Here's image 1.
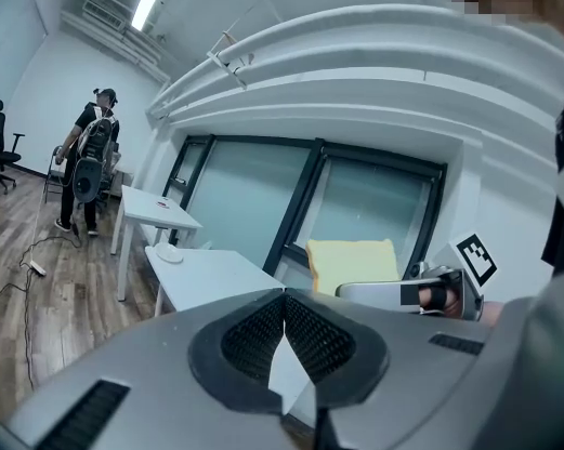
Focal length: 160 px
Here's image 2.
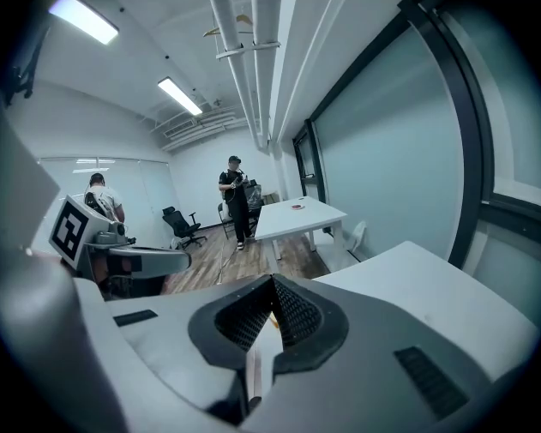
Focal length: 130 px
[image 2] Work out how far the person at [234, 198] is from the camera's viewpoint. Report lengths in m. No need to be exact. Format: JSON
{"answer_m": 2.28}

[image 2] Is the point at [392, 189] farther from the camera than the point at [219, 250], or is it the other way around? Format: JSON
{"answer": "point at [219, 250]"}

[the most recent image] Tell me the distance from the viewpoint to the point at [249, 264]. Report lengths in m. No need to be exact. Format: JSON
{"answer_m": 1.78}

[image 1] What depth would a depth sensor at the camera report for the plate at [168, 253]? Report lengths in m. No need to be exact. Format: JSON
{"answer_m": 0.66}

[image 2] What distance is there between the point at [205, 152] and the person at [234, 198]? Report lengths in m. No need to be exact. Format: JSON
{"answer_m": 2.34}

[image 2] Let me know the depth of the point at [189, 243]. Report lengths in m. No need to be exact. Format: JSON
{"answer_m": 3.06}

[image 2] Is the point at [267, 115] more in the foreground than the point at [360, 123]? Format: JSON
{"answer": false}

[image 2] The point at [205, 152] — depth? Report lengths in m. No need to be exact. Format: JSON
{"answer_m": 3.40}

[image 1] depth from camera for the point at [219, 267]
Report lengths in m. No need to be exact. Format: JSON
{"answer_m": 0.81}

